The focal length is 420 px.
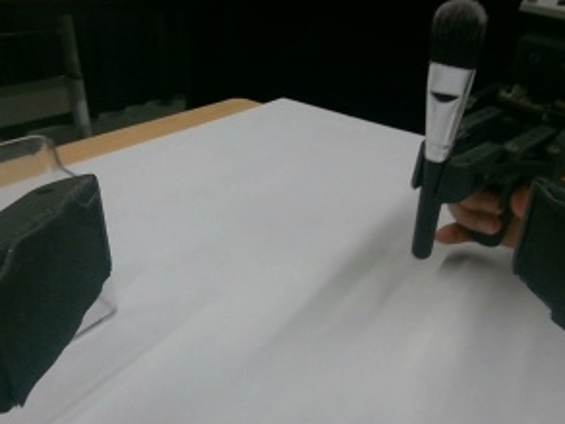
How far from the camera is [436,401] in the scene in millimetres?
225

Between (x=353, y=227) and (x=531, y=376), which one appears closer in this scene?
(x=531, y=376)

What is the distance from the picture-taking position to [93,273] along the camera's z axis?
0.08 metres

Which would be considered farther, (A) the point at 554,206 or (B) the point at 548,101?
(B) the point at 548,101

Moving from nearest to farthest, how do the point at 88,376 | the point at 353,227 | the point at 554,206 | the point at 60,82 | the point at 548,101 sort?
the point at 554,206, the point at 88,376, the point at 548,101, the point at 353,227, the point at 60,82

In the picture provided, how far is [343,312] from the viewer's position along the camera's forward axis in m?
0.28

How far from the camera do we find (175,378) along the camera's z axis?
0.743 ft

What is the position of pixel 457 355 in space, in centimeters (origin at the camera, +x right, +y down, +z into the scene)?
(10.6, 8.7, 25.4)

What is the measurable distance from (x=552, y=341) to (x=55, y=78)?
1987 millimetres

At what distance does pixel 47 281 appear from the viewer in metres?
0.06

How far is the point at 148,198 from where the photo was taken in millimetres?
393

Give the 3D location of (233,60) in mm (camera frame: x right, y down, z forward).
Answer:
(-172, -525, 1454)

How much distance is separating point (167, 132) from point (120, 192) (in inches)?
8.06

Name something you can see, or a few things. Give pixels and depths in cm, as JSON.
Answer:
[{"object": "makeup brush", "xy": [446, 121], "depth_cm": 18.3}]

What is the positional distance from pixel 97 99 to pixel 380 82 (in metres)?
1.82

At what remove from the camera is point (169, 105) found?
8.951 ft

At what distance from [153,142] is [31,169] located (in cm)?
28.5

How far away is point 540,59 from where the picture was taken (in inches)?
9.79
